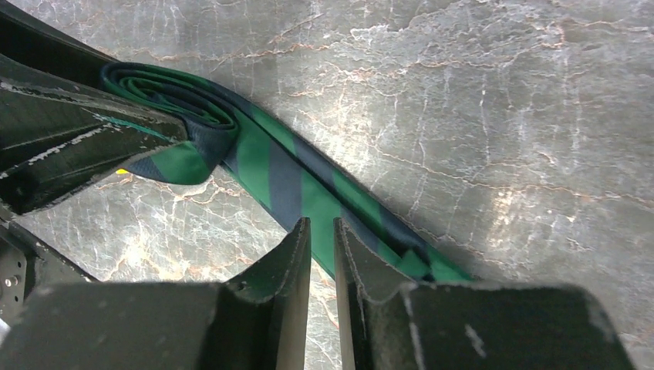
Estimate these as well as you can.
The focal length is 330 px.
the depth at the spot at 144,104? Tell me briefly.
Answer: I'd estimate 0.164m.
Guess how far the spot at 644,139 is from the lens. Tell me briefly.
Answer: Close to 0.136m.
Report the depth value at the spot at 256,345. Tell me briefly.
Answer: Its depth is about 0.051m.
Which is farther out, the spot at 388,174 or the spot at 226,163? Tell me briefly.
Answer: The spot at 226,163 is further away.
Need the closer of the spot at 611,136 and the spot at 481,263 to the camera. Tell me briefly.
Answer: The spot at 611,136 is the nearer one.
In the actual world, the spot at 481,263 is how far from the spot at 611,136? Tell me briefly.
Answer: 0.078m
